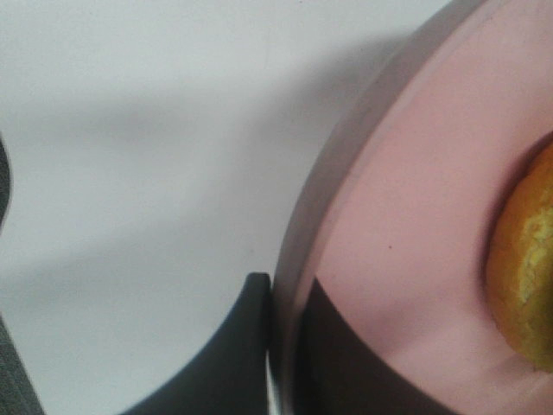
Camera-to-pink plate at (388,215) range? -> About 11.4 centimeters
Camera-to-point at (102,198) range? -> About 19.3 centimeters
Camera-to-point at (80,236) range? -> About 19.4 centimeters
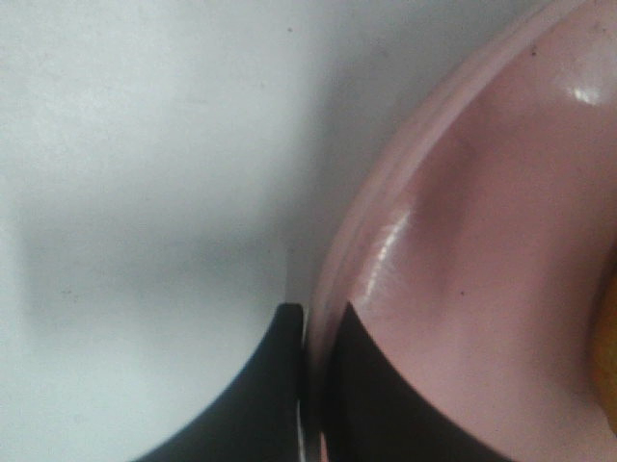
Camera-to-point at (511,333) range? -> About 13.3 centimeters
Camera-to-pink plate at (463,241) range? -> About 12.0 centimeters
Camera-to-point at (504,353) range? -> About 13.4 centimeters
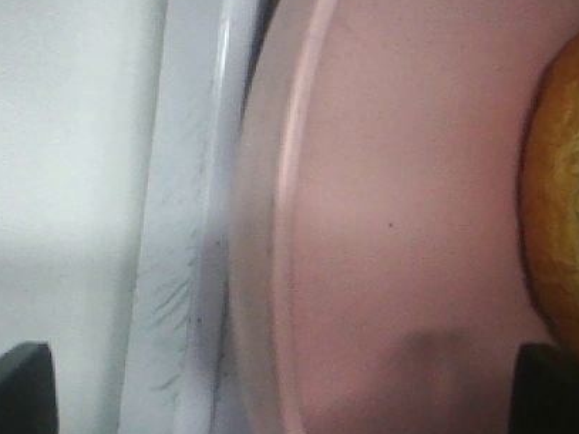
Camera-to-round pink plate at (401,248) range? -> About 16.5 centimeters
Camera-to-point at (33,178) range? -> About 16.7 centimeters
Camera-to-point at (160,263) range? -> About 14.9 centimeters
